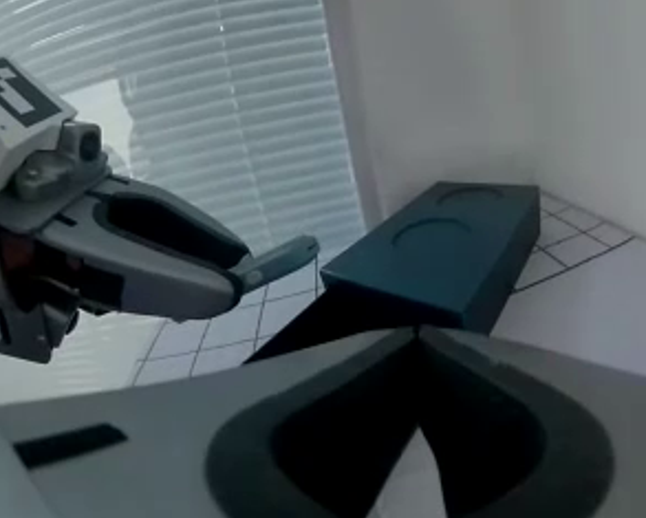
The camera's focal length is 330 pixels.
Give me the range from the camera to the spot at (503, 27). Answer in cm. about 36.2 centimetres
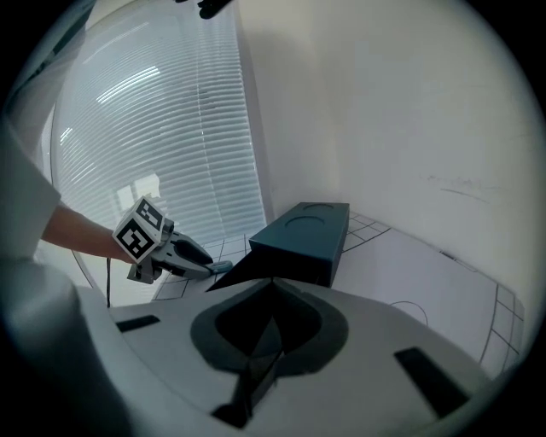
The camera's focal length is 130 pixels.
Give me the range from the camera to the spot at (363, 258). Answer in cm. about 21.2 centimetres
